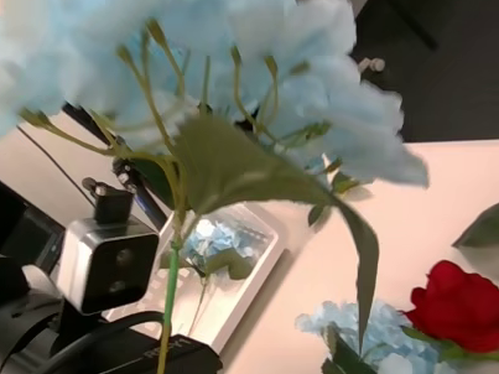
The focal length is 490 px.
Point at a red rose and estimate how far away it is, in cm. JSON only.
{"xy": [458, 306], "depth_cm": 39.7}
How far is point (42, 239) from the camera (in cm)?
222.2
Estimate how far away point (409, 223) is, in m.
0.590
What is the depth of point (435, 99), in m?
1.892
